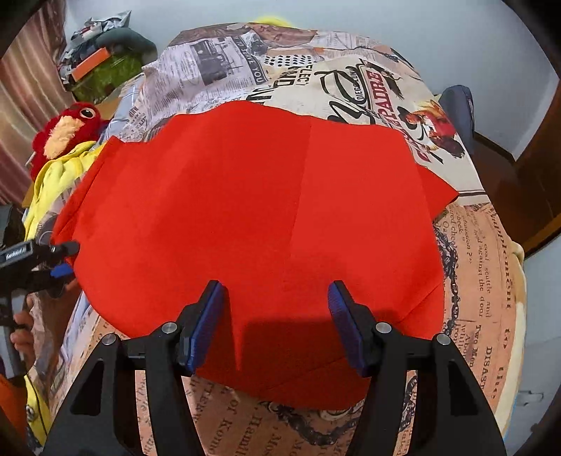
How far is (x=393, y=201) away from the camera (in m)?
0.148

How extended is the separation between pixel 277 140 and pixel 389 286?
0.151 m

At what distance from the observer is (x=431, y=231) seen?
0.132 metres

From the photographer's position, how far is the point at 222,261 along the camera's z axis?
5.37 inches

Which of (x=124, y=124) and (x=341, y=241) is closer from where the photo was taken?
(x=341, y=241)

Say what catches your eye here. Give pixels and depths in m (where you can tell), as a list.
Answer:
- red plush toy (68, 129)
- yellow garment (59, 175)
- newspaper-print sheet (351, 80): 0.314 m
- large red cloth (245, 210): 0.152 m

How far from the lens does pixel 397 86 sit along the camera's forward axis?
0.324 meters

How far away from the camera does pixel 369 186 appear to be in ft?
0.513

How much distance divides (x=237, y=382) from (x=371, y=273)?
0.345 ft

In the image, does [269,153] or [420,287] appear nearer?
[420,287]

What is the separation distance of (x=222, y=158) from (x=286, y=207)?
7.2cm

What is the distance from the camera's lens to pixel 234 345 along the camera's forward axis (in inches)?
4.36

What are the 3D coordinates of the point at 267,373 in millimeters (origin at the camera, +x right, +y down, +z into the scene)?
(-4, 80, 103)

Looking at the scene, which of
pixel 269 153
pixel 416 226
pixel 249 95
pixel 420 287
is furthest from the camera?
pixel 249 95

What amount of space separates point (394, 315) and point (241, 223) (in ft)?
0.384

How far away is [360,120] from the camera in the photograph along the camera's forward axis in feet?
0.775

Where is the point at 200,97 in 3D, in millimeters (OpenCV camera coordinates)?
(-168, -309, 405)

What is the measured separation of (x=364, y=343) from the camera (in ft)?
0.216
